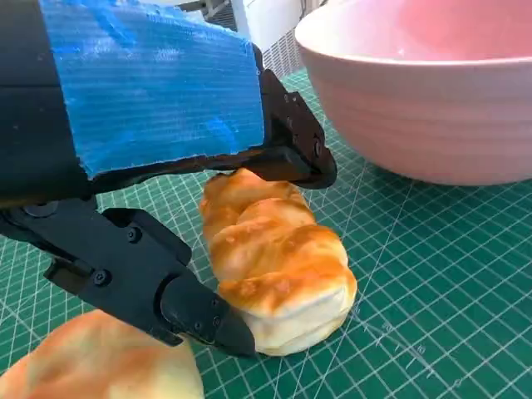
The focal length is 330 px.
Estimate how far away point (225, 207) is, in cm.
16.2
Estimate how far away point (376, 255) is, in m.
0.178
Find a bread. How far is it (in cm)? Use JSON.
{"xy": [93, 357], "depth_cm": 11.2}
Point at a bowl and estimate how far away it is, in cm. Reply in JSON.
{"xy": [421, 82], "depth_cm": 12.6}
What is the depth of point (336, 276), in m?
0.125
